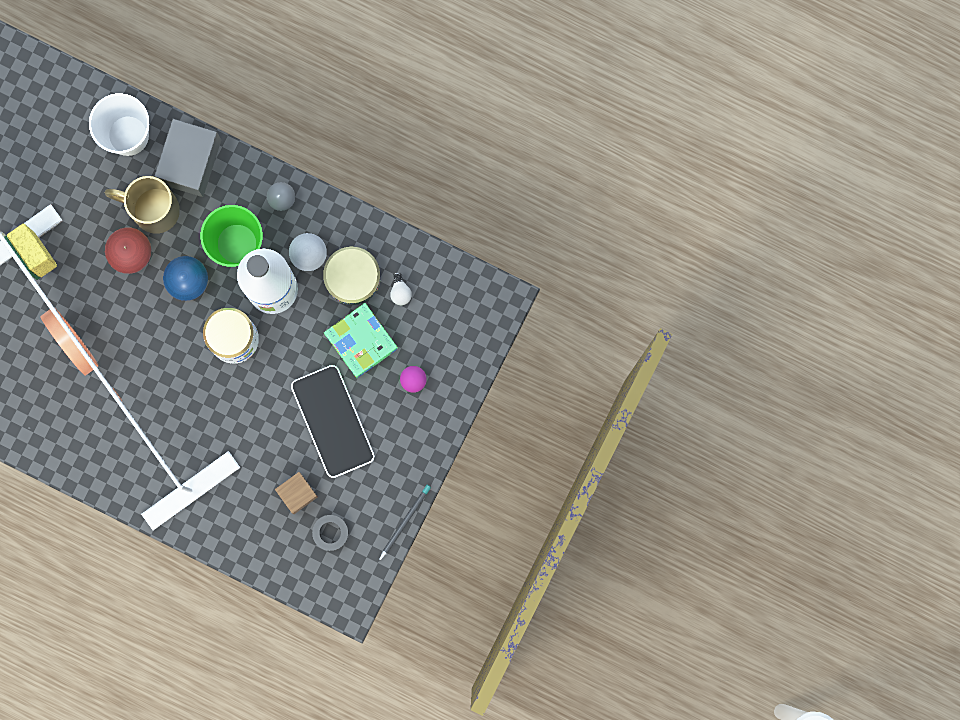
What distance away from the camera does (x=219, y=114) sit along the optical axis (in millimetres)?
5184

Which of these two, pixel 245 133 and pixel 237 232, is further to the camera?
pixel 245 133

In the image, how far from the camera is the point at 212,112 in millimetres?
5185

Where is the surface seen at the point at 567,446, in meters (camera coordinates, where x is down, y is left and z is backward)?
(0.155, -0.157, -5.135)

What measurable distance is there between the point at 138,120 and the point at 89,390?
1.359 ft

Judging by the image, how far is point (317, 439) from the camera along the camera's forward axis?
427.6cm

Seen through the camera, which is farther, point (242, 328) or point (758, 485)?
point (758, 485)

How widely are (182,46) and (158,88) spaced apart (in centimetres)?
8.8

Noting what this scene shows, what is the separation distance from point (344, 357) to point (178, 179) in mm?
361

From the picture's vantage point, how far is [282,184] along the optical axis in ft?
14.043

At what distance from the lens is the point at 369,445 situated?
168.32 inches

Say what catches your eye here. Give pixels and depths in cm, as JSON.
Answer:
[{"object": "ball", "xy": [185, 278], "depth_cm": 423.7}, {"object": "bulb", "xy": [400, 291], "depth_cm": 427.1}]

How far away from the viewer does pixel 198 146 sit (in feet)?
13.922

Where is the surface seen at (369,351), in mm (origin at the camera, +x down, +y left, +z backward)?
(-13, 165, -4265)

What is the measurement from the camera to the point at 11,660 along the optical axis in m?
5.103

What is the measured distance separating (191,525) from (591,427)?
1.078m

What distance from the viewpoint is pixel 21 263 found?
13.588 feet
